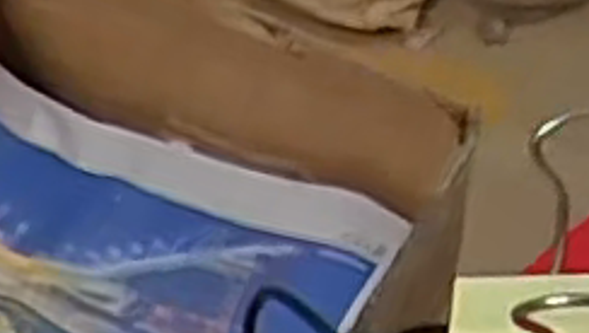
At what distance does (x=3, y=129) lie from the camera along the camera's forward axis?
0.822m

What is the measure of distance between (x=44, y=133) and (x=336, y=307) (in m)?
0.240

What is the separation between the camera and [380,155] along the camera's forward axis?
74.3cm

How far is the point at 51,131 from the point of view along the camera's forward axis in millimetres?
834

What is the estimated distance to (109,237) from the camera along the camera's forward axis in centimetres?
76.5

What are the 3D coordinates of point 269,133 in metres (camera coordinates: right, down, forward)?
(-0.015, -0.019, 0.793)

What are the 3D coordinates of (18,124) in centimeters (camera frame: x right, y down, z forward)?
(-17.1, -2.6, 82.8)

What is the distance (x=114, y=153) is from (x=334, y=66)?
0.180 meters

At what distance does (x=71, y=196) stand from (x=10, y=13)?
137 millimetres

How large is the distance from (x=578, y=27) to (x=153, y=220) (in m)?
1.280

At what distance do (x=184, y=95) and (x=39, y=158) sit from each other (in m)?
0.097

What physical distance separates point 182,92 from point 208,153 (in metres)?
0.041

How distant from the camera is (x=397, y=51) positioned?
188.9 centimetres

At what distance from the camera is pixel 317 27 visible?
1900mm

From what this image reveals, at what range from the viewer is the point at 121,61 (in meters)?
0.831

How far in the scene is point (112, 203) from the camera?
788 mm

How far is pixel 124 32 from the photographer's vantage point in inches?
31.93

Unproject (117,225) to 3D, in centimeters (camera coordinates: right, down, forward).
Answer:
(-10.2, 3.4, 77.2)
